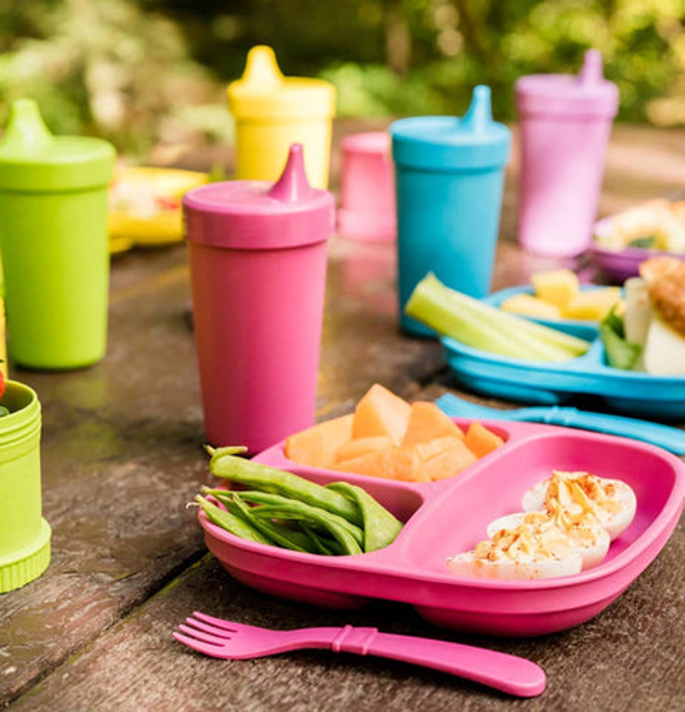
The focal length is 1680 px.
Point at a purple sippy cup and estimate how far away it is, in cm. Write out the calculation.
Pixel: (260, 301)
Endpoints: (254, 450), (295, 144)
Size in pixels = sqrt((295 - 254)^2 + (450 - 144)^2) = 309 px
Real size: about 14.9 cm
Depth = focal length * real size / size in pixels = 1680 * 14.9 / 309 = 81.0 cm
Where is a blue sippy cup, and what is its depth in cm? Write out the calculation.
Pixel: (449, 199)
Endpoints: (432, 333), (476, 86)
Size in pixels = sqrt((476 - 432)^2 + (333 - 86)^2) = 251 px
Real size: about 15.2 cm
Depth = focal length * real size / size in pixels = 1680 * 15.2 / 251 = 101.7 cm
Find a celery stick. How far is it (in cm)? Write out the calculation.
Pixel: (488, 325)
Endpoints: (409, 298), (578, 355)
Size in pixels = sqrt((578 - 409)^2 + (355 - 298)^2) = 178 px
Real size: about 9.8 cm
Depth = focal length * real size / size in pixels = 1680 * 9.8 / 178 = 92.5 cm
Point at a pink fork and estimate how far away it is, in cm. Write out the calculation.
Pixel: (363, 644)
Endpoints: (174, 632), (541, 671)
Size in pixels = sqrt((541 - 174)^2 + (671 - 632)^2) = 369 px
Real size: about 14.3 cm
Depth = focal length * real size / size in pixels = 1680 * 14.3 / 369 = 65.1 cm
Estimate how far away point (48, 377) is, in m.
0.947
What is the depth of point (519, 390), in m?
0.910
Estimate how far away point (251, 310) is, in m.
0.811
